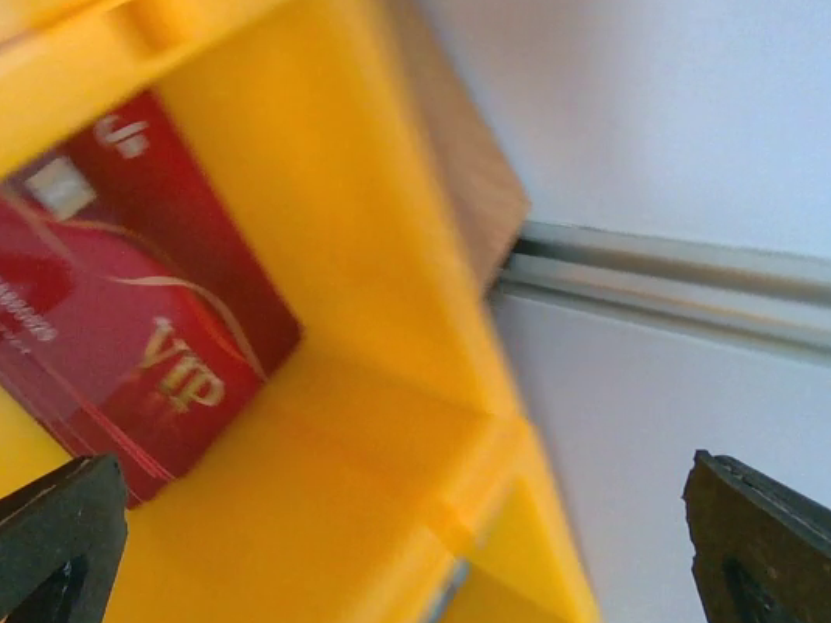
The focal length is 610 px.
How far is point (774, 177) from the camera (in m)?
0.198
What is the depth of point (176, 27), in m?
0.076
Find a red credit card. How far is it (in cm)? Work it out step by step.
Pixel: (98, 280)
Endpoints: (3, 385), (240, 236)
Size in the image = √((240 - 3)² + (385 - 236)²) = 280 px
Actual size ≈ 6.3 cm
Distance = focal length × actual size / size in the image = 610 × 6.3 / 280 = 13.7 cm
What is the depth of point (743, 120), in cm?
18.6
